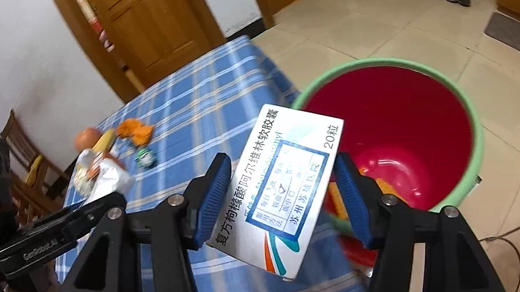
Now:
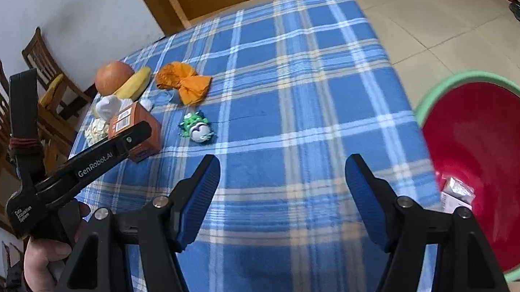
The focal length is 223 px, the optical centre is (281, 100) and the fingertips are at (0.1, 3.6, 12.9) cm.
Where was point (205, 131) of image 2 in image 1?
[149, 157]
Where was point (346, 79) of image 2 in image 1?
[233, 103]
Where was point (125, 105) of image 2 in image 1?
[99, 155]
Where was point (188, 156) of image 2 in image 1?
[143, 178]
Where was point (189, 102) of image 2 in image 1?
[141, 143]
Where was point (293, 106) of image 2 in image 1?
[202, 129]
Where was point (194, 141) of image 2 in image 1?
[144, 166]
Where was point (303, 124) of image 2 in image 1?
[206, 138]
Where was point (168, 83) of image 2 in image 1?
[125, 133]
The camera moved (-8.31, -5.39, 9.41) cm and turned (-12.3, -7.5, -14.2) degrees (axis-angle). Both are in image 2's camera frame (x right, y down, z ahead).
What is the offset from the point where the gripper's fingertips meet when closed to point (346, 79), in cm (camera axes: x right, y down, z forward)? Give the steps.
Match in image 1: (233, 103)
Lens distortion: small
Without the rotation = (233, 103) rotated by (12.3, 7.5, 14.2) degrees = (269, 47)
Parallax in x = 269 − 346 = -77 px
Pixels from centre = 269 − 281 = -12 px
Depth = (focal length × move right − pixels from centre × move ahead) ÷ parallax = (223 × (-8.31) − (-12) × 9.41) ÷ (-77) = (-1853.13 − (-112.92)) ÷ (-77) = -1740.21 ÷ (-77) = 22.6 cm
Right of the camera ≈ 6.8 cm
Down from the camera ≈ -2.2 cm
Offset = (right, down, depth) − fingertips = (6.8, -2.2, 22.6) − (0.1, 3.6, 12.9) = (6.7, -5.8, 9.7) cm
Between the fingers? no
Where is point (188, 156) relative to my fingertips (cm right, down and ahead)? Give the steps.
Match in image 1: (143, 178)
Lens distortion: too large to triangulate
Depth by eye ≈ 21.1 cm
Right of the camera ≈ -9.6 cm
Down from the camera ≈ 5.7 cm
Offset = (right, down, depth) − fingertips = (-9.6, 5.7, 21.1) − (0.1, 3.6, 12.9) = (-9.7, 2.1, 8.2) cm
Between the fingers? no
